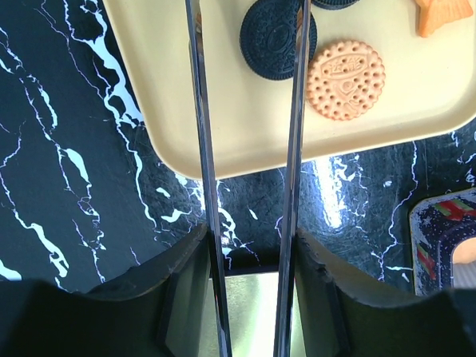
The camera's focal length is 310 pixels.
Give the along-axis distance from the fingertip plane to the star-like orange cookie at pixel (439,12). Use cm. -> 11.0 cm from the fingertips.
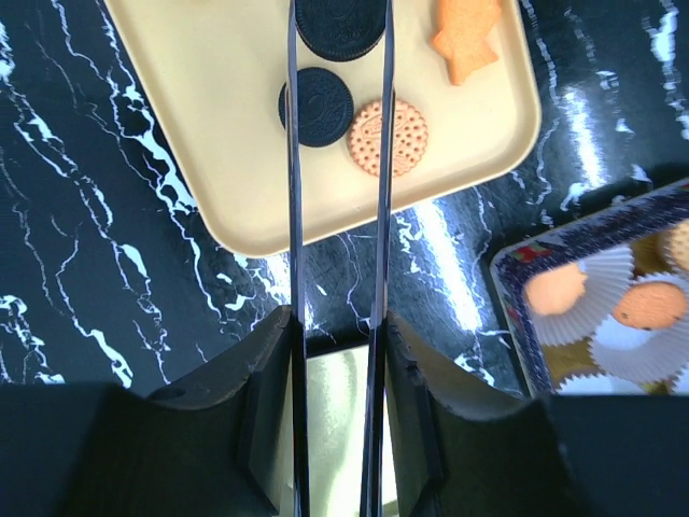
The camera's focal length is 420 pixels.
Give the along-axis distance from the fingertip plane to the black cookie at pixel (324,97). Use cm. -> 15.5 cm from the fingertips.
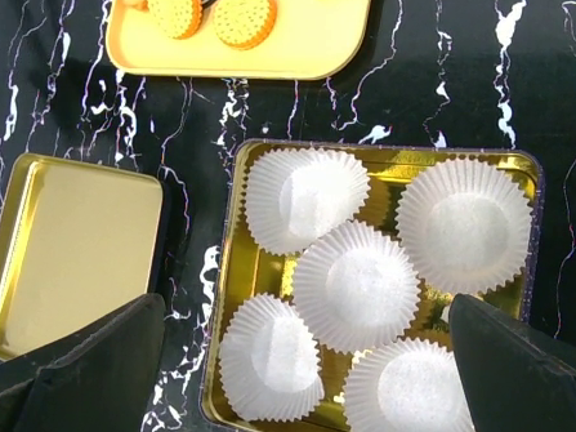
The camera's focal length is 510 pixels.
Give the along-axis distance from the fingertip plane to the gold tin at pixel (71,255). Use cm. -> 17.9 cm from the fingertips.
